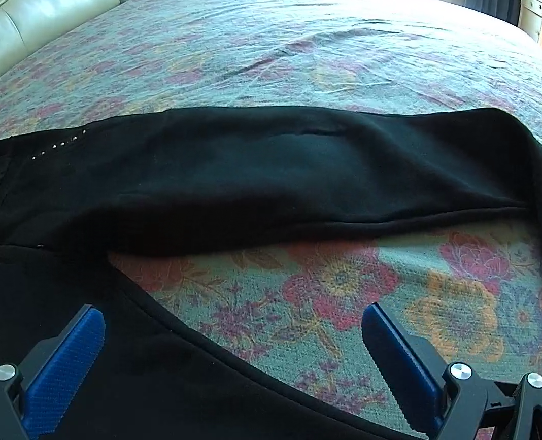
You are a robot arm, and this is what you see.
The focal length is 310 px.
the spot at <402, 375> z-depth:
8 cm
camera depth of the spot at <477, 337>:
18 cm
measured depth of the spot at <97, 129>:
35 cm
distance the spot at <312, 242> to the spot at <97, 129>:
31 cm
